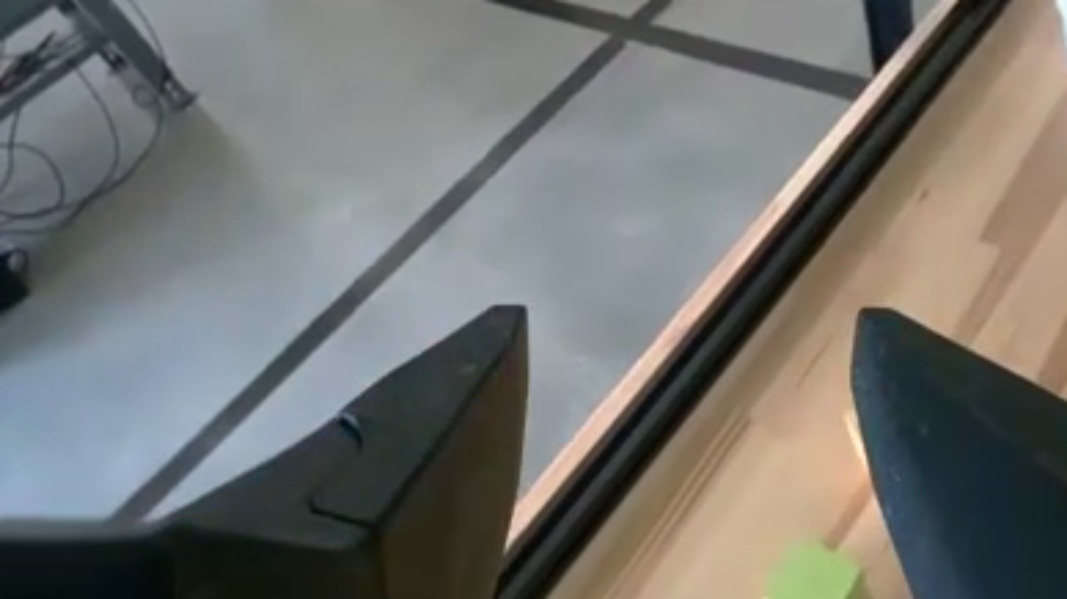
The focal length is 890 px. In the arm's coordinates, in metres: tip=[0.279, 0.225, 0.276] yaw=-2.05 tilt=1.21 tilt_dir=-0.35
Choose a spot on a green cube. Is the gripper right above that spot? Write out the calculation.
Green cube: at (809, 594)
Spot straight below the gripper: below the image
Gap right in the image ≈ -0.027 m
Gap up in the image ≈ 0.082 m
Image right, in the arm's axes = (cos(yaw), sin(yaw)) = (cos(-2.05), sin(-2.05)) = (-0.461, -0.887)
Image up, in the arm's axes = (-sin(yaw), cos(yaw)) = (0.887, -0.461)
Move = gap right · image right + gap up · image up = -0.027 · (-0.461, -0.887) + 0.082 · (0.887, -0.461) = (0.085, -0.014) m
New position = tip + move = (0.279, 0.225) + (0.085, -0.014) = (0.364, 0.211) m
Length of the move = √(0.085² + (-0.014)²) = 0.086 m
Lined up (within 0.02 m)? 0.086 ≥ 0.02, so no
